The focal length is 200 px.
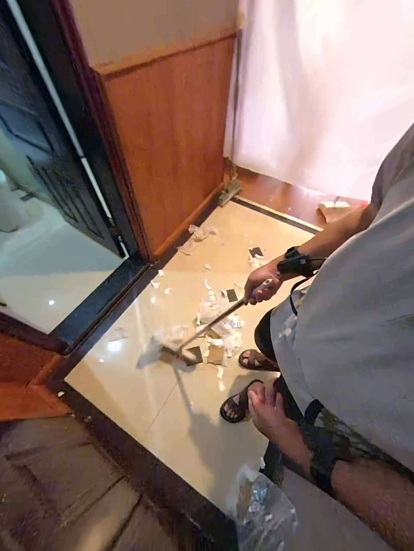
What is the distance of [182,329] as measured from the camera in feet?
4.42

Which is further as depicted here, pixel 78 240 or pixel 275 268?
pixel 78 240

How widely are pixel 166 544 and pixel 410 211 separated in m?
1.10

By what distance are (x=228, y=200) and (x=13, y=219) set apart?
190.5 cm

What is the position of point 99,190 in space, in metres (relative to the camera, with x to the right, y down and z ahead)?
(-0.595, -0.467, 1.127)

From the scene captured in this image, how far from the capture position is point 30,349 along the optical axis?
1125mm

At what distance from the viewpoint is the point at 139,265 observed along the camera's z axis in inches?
63.79

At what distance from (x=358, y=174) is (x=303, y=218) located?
2.144ft

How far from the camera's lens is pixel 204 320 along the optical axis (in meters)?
1.37

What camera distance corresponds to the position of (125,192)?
3.956 ft

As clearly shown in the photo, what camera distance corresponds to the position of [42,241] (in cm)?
170.6

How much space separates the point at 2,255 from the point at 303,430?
2.60 metres

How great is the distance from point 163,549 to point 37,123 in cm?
168.1

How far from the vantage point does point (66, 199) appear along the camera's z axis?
1354 mm

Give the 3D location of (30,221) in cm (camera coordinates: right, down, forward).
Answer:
(-157.7, -48.1, 182.7)

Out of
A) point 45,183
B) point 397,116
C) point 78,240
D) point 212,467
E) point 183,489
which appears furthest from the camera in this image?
point 78,240

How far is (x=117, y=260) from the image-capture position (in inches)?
74.92

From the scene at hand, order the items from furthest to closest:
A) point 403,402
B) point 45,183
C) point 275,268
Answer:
point 45,183
point 275,268
point 403,402

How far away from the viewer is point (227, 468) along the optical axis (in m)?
0.97

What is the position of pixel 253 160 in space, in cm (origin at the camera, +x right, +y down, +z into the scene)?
(38.2, -93.8, 167.1)

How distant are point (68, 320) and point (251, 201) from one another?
1.80 metres

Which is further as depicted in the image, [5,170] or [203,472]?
[5,170]

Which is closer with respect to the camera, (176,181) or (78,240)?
(176,181)
